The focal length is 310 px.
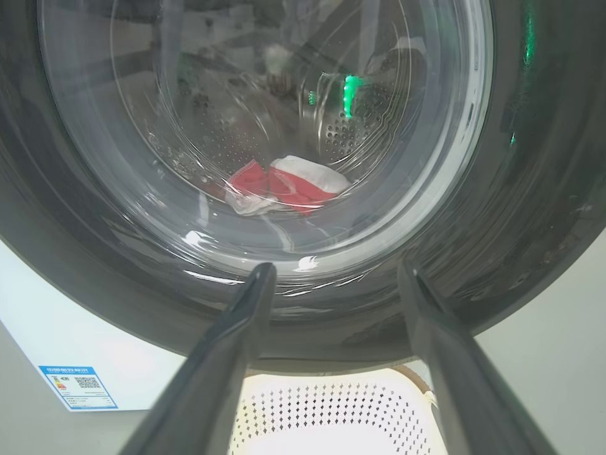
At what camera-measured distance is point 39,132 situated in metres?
0.253

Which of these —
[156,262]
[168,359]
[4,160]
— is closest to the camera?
[4,160]

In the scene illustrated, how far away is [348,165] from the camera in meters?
0.355

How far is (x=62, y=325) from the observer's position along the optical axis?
370 mm

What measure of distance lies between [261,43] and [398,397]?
0.470 m

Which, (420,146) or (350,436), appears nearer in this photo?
(420,146)

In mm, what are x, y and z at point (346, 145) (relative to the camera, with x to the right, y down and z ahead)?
(50, -91, 344)

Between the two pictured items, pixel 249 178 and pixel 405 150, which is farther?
pixel 249 178

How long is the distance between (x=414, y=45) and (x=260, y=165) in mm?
202

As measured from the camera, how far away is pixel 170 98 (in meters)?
0.316

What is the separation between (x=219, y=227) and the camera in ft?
1.137

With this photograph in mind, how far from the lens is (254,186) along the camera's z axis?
0.379 m

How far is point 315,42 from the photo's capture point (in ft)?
0.938

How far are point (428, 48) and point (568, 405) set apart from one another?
0.677 meters

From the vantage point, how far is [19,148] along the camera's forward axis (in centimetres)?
24.9

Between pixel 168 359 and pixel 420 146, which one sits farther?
pixel 168 359

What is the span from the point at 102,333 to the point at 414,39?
45.5cm

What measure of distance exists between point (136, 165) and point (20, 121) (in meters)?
0.086

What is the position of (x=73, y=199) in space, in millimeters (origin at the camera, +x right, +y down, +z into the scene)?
(-193, -23, 277)

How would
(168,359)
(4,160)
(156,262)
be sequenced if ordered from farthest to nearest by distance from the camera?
(168,359), (156,262), (4,160)

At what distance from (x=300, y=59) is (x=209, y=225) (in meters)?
0.191

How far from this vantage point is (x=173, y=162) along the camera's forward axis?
34.0 centimetres

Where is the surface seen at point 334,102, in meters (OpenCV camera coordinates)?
(0.034, -0.128, 0.321)
